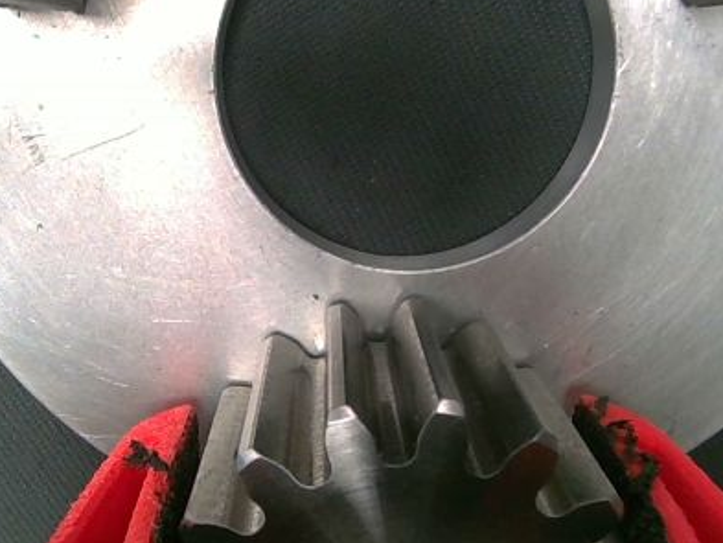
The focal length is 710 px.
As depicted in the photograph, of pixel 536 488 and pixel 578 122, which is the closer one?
pixel 536 488

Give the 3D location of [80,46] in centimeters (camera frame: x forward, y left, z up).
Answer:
(8.4, 3.5, 2.8)

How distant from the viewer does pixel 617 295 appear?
0.10 meters

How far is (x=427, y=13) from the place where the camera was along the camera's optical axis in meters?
0.09

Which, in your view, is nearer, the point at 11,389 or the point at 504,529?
the point at 504,529

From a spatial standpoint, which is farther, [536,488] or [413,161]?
[413,161]

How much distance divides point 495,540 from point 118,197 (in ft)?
0.20

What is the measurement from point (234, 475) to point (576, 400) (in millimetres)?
51

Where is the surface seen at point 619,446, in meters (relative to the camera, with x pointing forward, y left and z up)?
(0.090, -0.032, -0.022)

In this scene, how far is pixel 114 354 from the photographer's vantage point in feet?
0.32

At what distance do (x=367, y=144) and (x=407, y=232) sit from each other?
0.045 feet

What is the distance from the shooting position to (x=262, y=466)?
70 millimetres

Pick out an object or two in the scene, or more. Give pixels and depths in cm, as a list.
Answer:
- smaller gear (352, 514): 7.3 cm
- round steel plate (96, 214): 9.1 cm

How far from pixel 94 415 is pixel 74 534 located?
0.103 feet

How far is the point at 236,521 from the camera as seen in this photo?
2.87 inches

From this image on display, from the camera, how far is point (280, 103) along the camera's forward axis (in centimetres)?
9.4

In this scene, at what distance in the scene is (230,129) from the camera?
9.3cm

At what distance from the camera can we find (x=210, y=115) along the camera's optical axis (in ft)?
0.29
